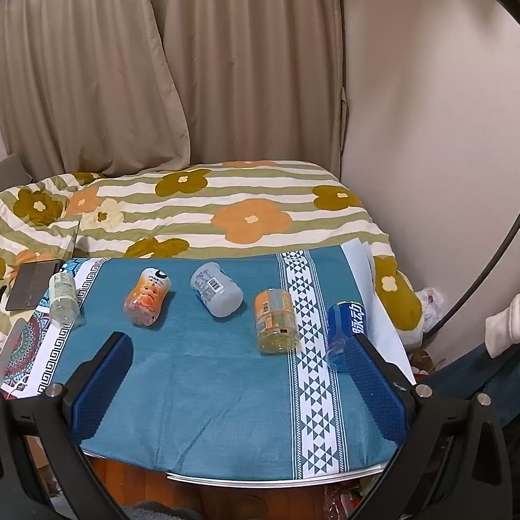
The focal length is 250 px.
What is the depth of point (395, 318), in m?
0.537
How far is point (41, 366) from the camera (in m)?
0.337
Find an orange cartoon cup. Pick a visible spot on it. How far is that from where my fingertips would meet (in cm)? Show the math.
Where the fingertips would meet: at (238, 333), depth ≈ 12.9 cm
Orange cartoon cup: at (144, 300), depth ≈ 38.2 cm
Ahead = object depth − fingertip depth = 38.2 − 12.9 = 25.3 cm
Right of the fingertips ≈ -14.6 cm
Down from the fingertips ≈ 2.1 cm
Total distance = √(ahead² + right² + down²) = √(25.3² + (-14.6)² + 2.1²) = 29.3 cm
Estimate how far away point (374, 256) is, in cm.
65.8
